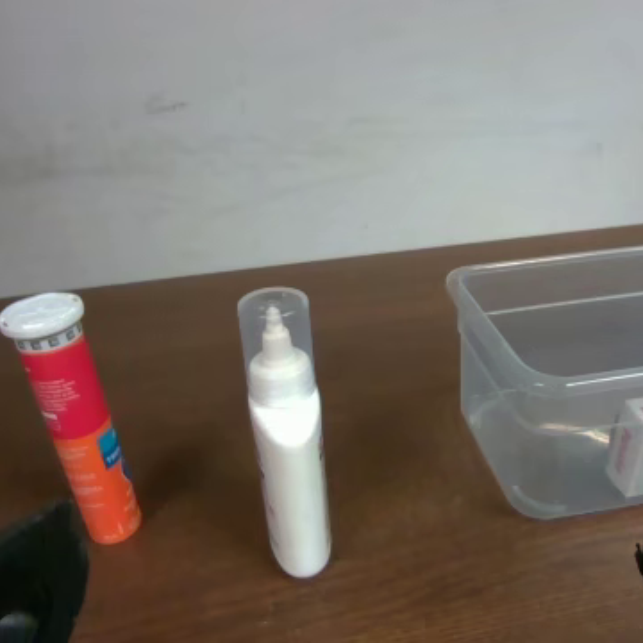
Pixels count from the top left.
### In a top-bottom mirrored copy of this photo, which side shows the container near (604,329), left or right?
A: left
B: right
B

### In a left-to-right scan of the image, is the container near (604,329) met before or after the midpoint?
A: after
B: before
A

